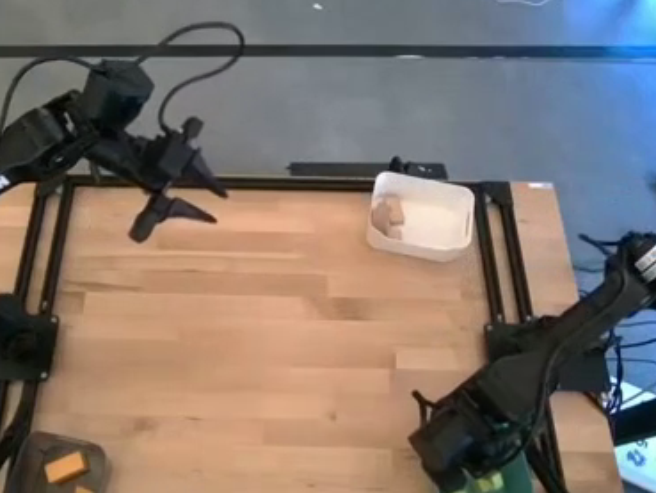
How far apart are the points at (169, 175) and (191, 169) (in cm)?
8.4
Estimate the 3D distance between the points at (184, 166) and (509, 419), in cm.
52.4
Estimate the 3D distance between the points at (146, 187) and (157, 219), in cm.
5.5
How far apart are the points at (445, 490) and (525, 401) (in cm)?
20.2
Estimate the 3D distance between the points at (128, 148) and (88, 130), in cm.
6.1
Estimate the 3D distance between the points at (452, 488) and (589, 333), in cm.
28.8
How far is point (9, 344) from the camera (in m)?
0.923
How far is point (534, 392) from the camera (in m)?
0.670
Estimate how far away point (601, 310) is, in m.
0.658
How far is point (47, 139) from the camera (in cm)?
64.7
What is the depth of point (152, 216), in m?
0.714
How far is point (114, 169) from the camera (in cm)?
72.7
